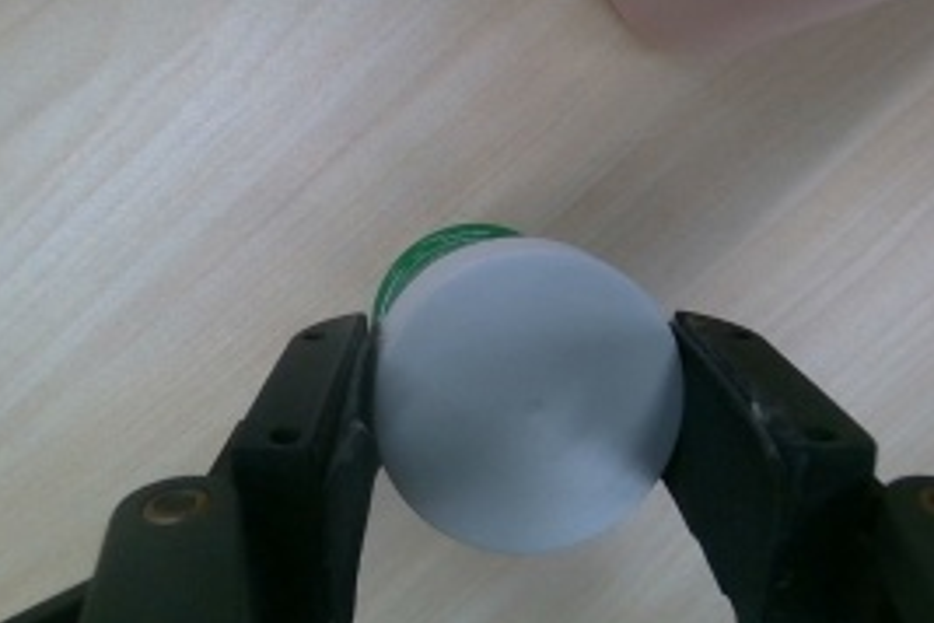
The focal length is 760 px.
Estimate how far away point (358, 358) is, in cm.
9.7
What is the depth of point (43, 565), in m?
0.190
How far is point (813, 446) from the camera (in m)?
0.071
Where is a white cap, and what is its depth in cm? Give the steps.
Position in the image: (529, 393)
Edge pixels: (528, 236), (528, 554)
Span in the image = 554 - 236 = 318 px
Physical span ≈ 4.0 cm
Depth = focal length · physical span / span in the image = 760 · 4.0 / 318 = 9.6 cm
